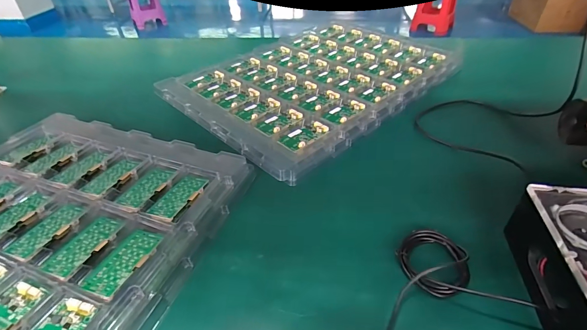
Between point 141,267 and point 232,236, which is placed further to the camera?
point 232,236

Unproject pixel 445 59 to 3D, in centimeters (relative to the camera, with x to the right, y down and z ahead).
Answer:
(39.1, -27.1, 82.2)

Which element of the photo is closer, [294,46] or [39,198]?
[39,198]

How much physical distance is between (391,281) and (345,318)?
0.075 metres

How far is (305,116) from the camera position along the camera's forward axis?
652 millimetres

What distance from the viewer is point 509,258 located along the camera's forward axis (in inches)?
16.87

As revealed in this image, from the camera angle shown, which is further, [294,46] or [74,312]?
[294,46]

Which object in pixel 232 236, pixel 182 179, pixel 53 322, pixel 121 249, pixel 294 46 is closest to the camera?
pixel 53 322

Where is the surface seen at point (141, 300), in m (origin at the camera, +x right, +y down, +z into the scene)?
(-0.175, 0.156, 0.368)

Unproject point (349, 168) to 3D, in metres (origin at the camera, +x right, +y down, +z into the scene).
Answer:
(0.101, 0.006, 0.576)

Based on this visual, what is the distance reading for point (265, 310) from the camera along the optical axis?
1.319 feet

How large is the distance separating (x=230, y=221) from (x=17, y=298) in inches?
10.18

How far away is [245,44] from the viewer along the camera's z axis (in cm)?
119.9

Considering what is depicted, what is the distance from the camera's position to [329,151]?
587mm

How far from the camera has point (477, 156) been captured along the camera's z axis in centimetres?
57.7

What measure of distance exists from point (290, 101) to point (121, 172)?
364 mm

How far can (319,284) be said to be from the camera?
42.7cm

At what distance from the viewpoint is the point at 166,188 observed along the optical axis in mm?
501

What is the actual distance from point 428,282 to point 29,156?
2.237ft

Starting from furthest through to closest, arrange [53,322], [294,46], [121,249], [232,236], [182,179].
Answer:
[294,46] > [182,179] > [232,236] > [121,249] > [53,322]

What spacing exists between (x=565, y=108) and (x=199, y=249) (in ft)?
2.180

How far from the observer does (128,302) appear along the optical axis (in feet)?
1.181

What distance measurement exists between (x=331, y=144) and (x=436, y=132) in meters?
0.234
